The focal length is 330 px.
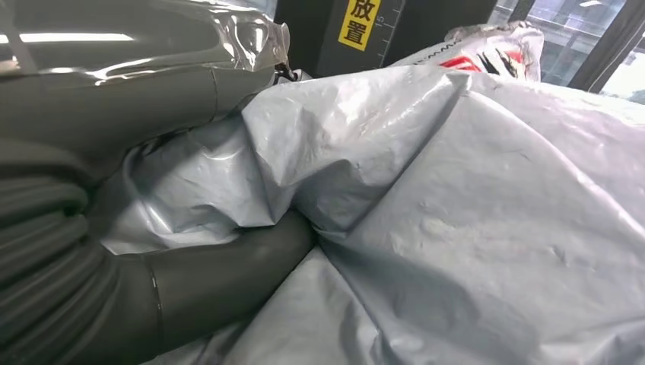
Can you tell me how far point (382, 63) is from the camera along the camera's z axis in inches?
9.55

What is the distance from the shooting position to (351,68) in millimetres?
254
